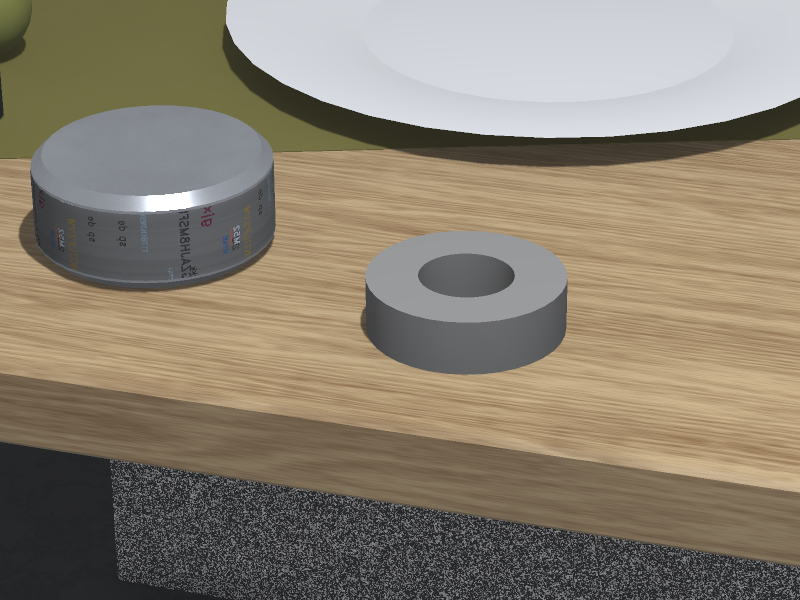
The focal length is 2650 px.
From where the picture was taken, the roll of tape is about 85.8 cm away.
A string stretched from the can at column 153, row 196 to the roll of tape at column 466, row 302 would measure 11.6 cm.
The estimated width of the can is 8.4 cm.
